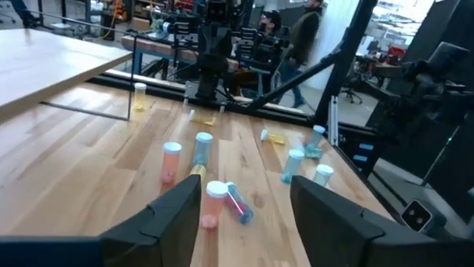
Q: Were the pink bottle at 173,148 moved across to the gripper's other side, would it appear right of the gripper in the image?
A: Yes
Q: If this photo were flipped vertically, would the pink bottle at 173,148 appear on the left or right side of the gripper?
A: Left
